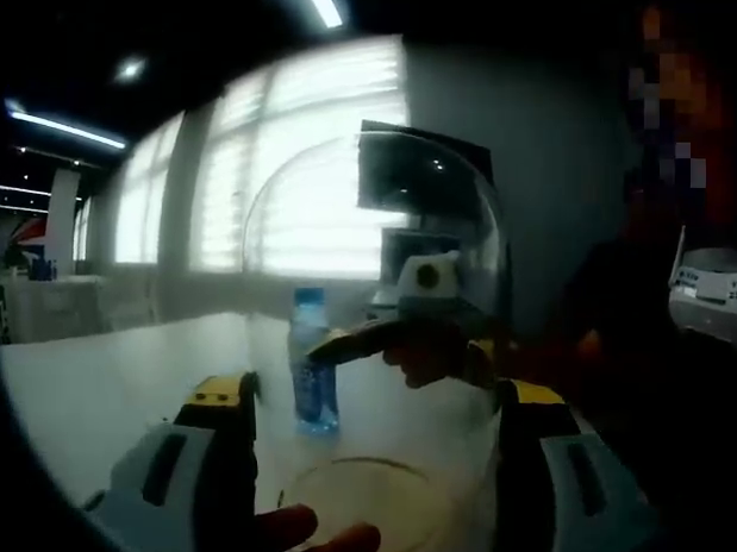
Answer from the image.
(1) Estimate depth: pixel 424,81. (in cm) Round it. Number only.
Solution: 127
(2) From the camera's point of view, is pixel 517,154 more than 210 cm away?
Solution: No.
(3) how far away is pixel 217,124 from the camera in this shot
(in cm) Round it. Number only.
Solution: 181
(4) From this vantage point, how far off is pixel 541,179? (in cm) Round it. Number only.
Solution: 105
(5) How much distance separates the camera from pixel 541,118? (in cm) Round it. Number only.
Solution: 103
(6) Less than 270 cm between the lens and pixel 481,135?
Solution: Yes.
